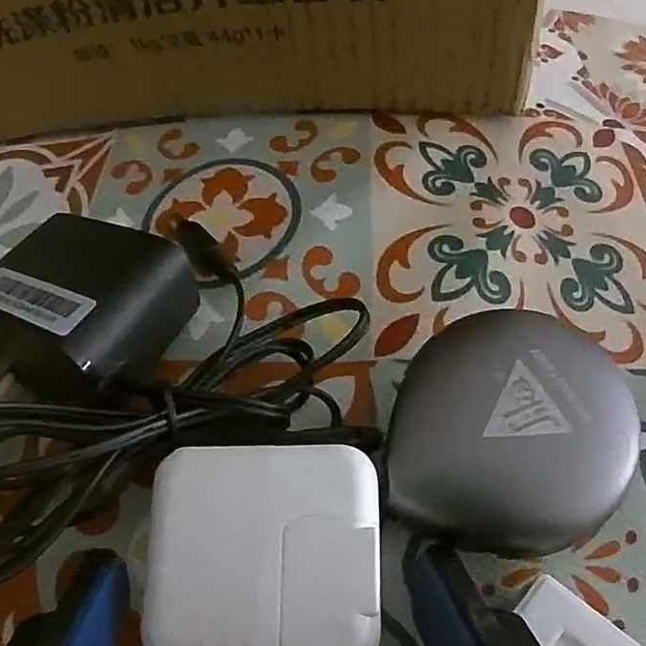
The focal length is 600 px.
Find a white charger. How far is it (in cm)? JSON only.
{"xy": [261, 558], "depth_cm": 10.4}
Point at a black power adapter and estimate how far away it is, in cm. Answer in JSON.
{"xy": [84, 305], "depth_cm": 12.8}
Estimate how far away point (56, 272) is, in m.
0.138
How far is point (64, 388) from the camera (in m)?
0.132
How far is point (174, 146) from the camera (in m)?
0.196
